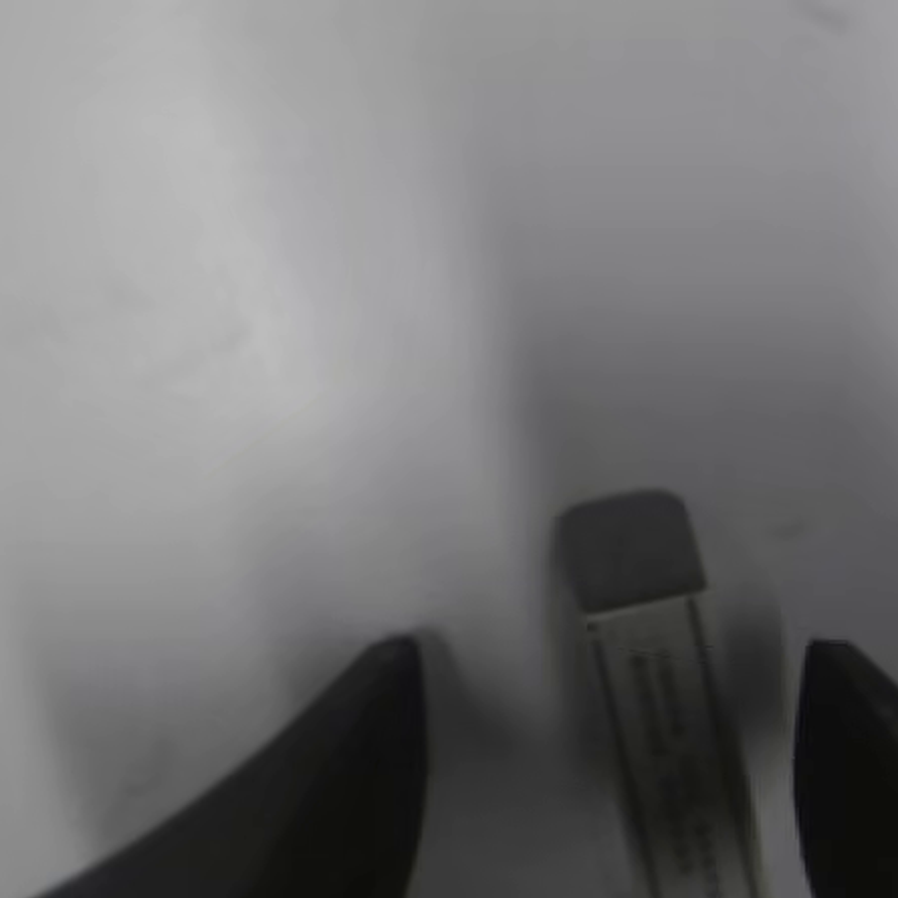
Measured at the fingertips, my distance to the eraser seen at 664,767 is one centimetre.
